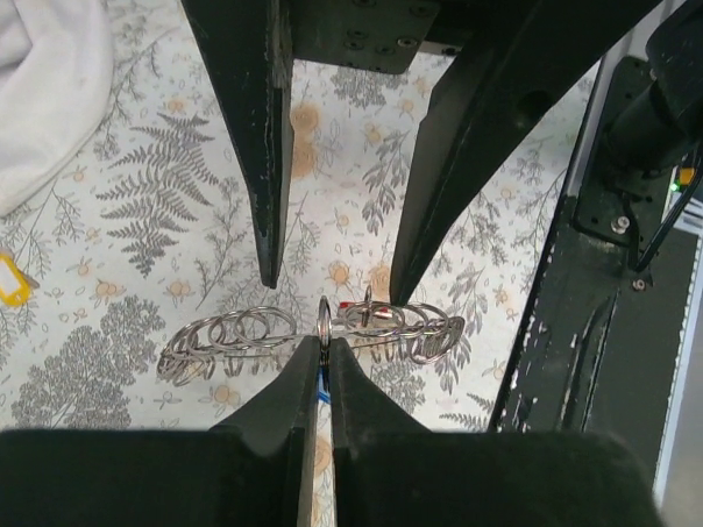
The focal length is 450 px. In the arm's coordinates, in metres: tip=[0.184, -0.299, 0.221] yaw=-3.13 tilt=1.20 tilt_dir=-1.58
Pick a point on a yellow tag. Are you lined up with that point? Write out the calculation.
Yellow tag: at (2, 273)
Going straight down, the gripper lands at: (317, 395)
Gap right in the picture ≈ -0.257 m
Gap up in the picture ≈ 0.096 m
Picture right, in the arm's axes = (cos(yaw), sin(yaw)) = (cos(-3.13), sin(-3.13)) = (-1.000, -0.012)
Picture up, in the arm's axes = (-sin(yaw), cos(yaw)) = (0.012, -1.000)
Move = gap right × picture right + gap up × picture up = -0.257 × (-1.000, -0.012) + 0.096 × (0.012, -1.000) = (0.258, -0.093) m
New position = tip + move = (0.184, -0.299) + (0.258, -0.093) = (0.442, -0.392) m
Length of the move = √(0.258² + (-0.093)²) = 0.274 m
Lined up (within 0.02 m)? 0.274 ≥ 0.02, so no
